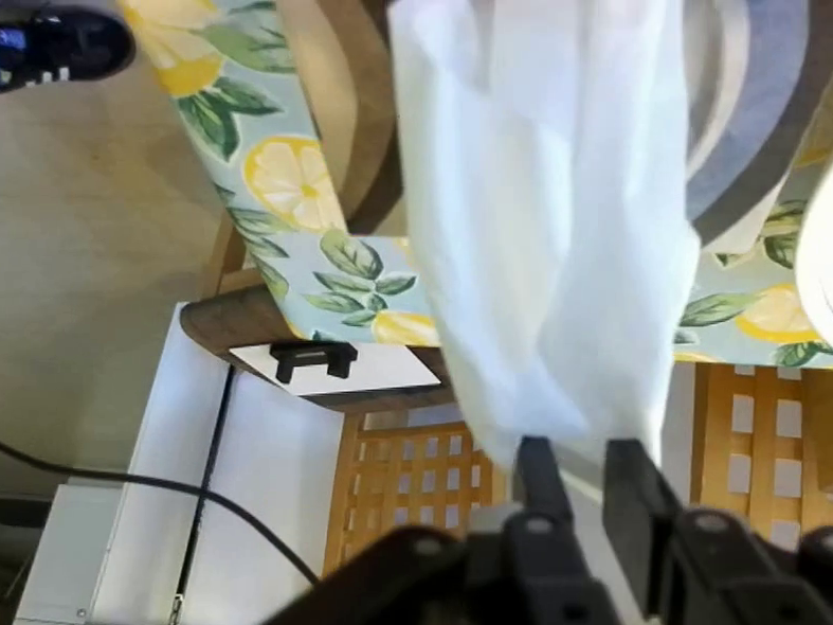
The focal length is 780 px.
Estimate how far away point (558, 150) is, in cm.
14.5
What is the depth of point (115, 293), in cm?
216.9
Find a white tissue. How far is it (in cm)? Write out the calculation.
Location: (537, 81)
Opposite edges: (411, 237), (685, 218)
Span in pixels = √((685 - 411)² + (237 - 218)²) = 275 px
Real span ≈ 5.3 cm
Distance = focal length × real span / span in pixels = 780 × 5.3 / 275 = 15.0 cm
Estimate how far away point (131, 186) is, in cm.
172.2
